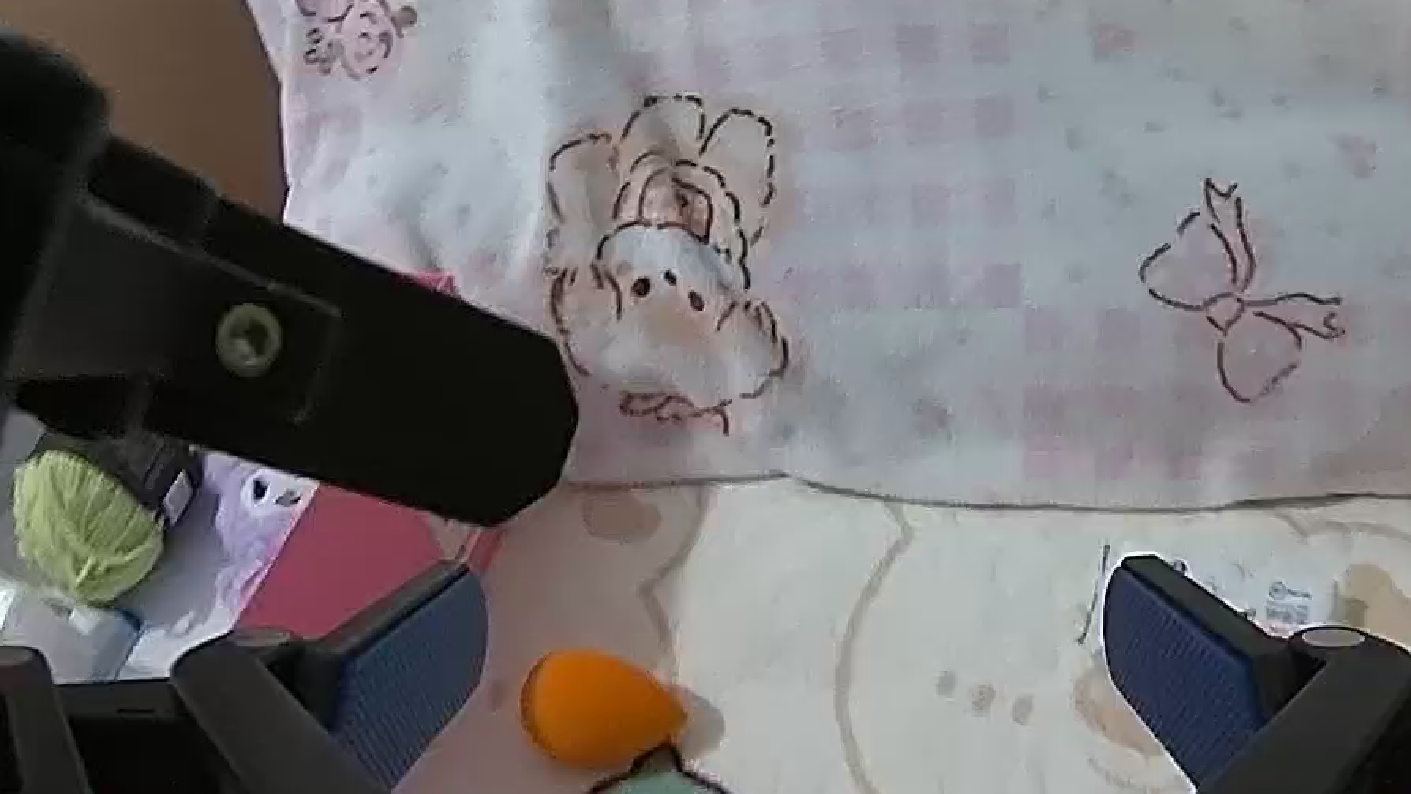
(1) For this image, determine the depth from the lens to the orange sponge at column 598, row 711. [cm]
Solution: Roughly 36.1 centimeters from the viewpoint.
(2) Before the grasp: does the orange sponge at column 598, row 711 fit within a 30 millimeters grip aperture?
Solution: no
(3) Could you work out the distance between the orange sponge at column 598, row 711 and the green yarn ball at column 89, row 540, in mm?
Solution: roughly 232 millimeters
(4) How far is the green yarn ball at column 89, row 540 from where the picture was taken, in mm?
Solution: Roughly 411 millimeters from the viewpoint.
